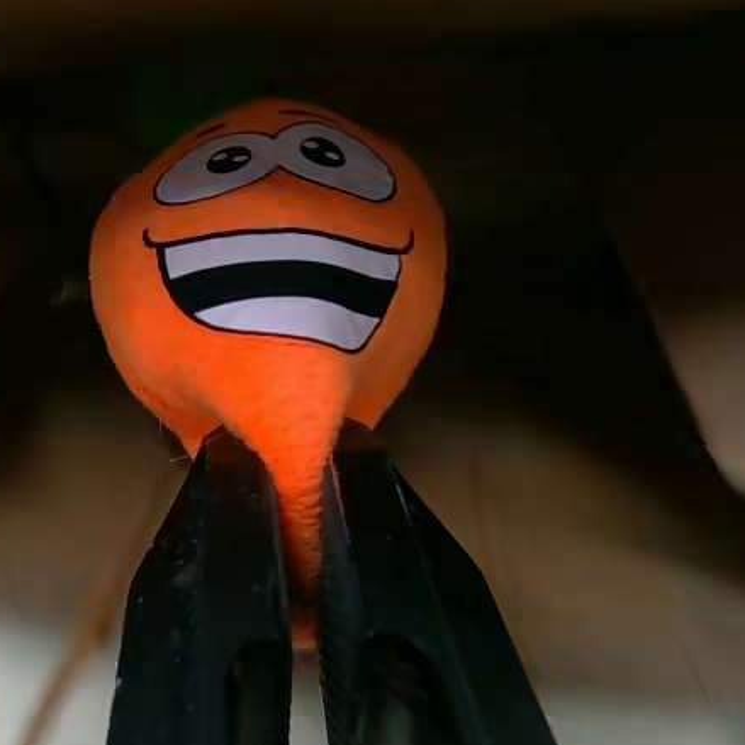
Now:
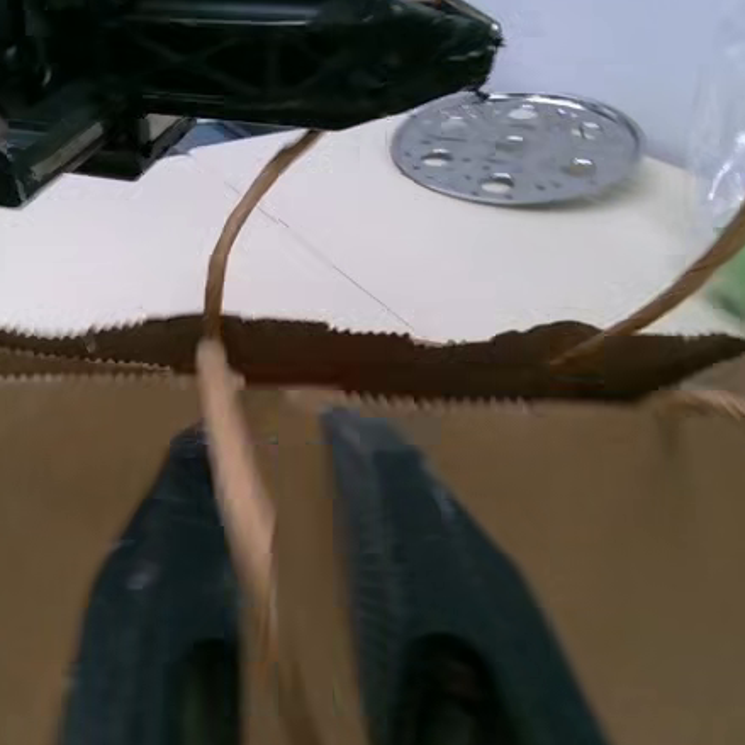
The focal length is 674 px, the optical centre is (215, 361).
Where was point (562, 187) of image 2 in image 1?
out of view
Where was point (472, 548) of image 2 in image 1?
on the gripper
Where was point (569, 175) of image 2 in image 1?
out of view
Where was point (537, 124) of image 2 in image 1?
out of view
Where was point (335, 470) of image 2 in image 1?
on the gripper
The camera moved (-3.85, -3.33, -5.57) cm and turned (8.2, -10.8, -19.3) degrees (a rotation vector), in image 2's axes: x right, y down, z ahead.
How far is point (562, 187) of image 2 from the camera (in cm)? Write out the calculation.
In image 1: out of view, so can't triangulate
Depth ≈ 55.5 cm
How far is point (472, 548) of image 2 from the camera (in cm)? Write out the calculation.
In image 1: it moves with the camera, so can't triangulate
Depth ≈ 6.8 cm
